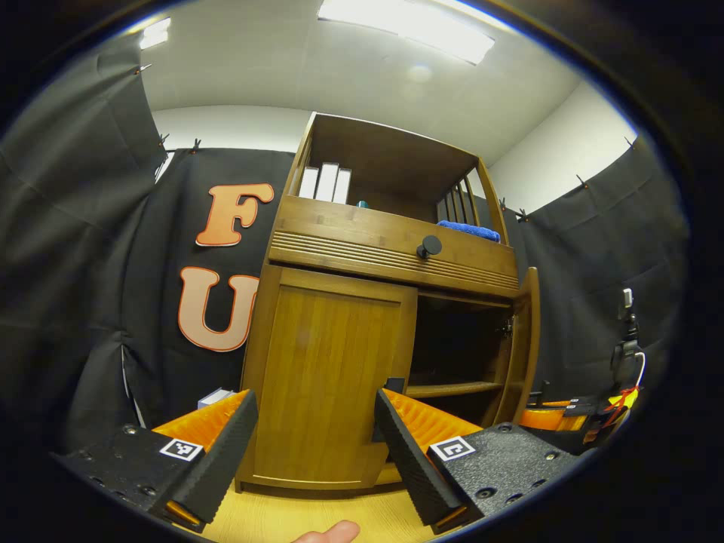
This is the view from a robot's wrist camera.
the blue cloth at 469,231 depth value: 20 inches.
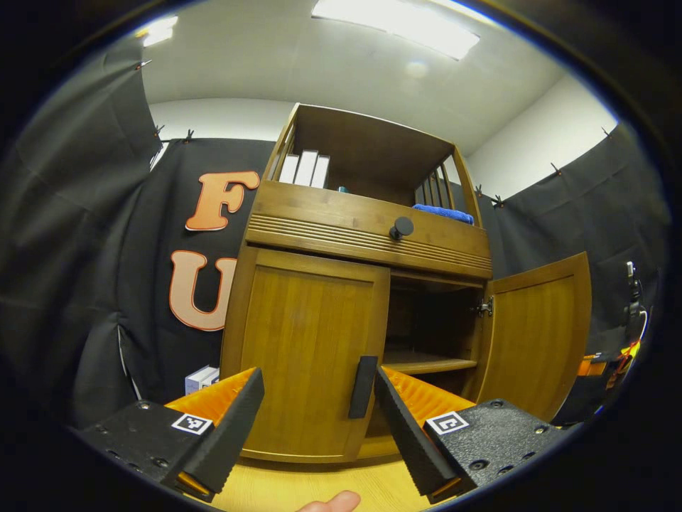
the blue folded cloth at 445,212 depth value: 20 inches.
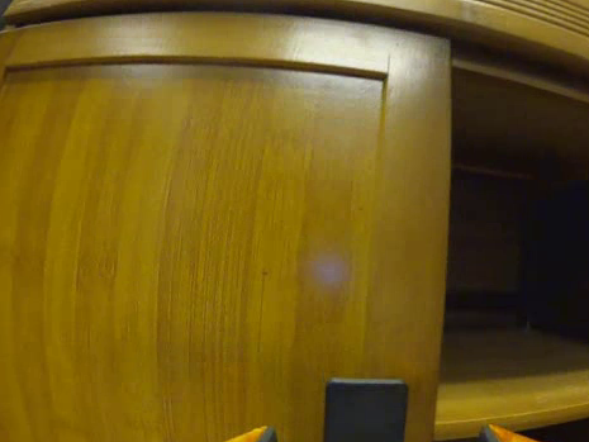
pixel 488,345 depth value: 15 inches.
